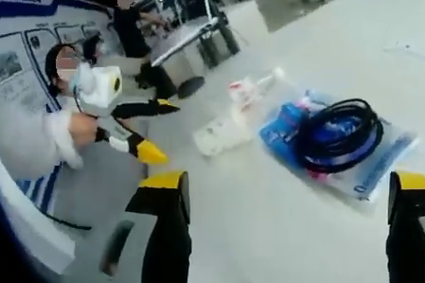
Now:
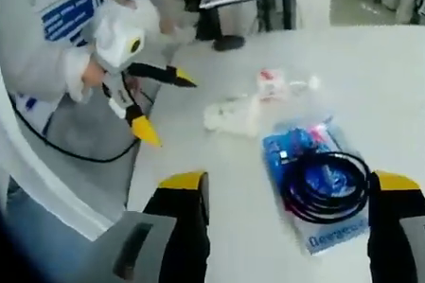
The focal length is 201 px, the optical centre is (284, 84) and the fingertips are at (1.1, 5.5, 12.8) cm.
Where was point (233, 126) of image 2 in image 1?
[227, 139]
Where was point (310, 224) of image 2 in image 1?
[342, 174]
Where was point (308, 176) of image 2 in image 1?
[316, 137]
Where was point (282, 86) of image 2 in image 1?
[252, 88]
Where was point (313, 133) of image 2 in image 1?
[301, 106]
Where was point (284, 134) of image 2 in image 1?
[275, 120]
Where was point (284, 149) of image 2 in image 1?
[282, 131]
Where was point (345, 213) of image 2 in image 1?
[369, 143]
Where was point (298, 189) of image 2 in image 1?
[315, 153]
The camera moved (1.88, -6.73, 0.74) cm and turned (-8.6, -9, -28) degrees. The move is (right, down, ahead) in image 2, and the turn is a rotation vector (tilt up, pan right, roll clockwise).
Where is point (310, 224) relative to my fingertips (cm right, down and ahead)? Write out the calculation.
Match in image 1: (342, 174)
Lens distortion: too large to triangulate
Depth ≈ 19.7 cm
Right of the camera ≈ 3.1 cm
Down from the camera ≈ 17.0 cm
From the fingertips = (right, down, depth) - fingertips = (3.1, 17.0, 19.7) - (1.1, 5.5, 12.8) = (2.0, 11.5, 6.9) cm
Would the fingertips close on that exact spot? no
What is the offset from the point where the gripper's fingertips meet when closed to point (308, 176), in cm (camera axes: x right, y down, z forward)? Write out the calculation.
Match in image 1: (316, 137)
Lens distortion: too large to triangulate
Depth ≈ 23.6 cm
Right of the camera ≈ 3.0 cm
Down from the camera ≈ 11.9 cm
From the fingertips = (right, down, depth) - fingertips = (3.0, 11.9, 23.6) - (1.1, 5.5, 12.8) = (1.9, 6.4, 10.8) cm
Would the fingertips close on that exact spot? no
